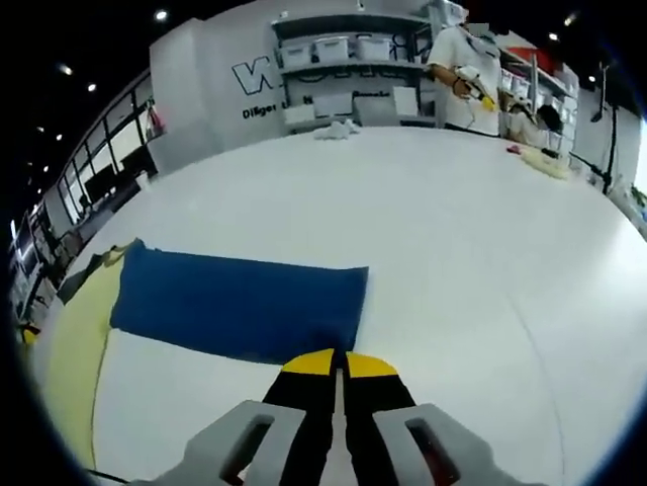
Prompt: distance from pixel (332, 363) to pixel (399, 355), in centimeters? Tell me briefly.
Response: Taking depth into account, pixel (332, 363) and pixel (399, 355) are 5.6 cm apart.

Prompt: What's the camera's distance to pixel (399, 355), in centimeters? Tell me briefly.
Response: Measured from the camera, pixel (399, 355) is 12.7 cm away.

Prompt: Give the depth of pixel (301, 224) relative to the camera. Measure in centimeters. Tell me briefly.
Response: Pixel (301, 224) has a depth from the camera of 25.6 cm.

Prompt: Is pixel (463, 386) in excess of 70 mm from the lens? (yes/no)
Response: Yes.

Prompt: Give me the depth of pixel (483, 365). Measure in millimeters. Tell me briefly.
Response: Seen from the camera, pixel (483, 365) lies at a depth of 107 mm.

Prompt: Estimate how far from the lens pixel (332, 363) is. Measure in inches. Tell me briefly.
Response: Pixel (332, 363) sits 3.8 in from the camera.

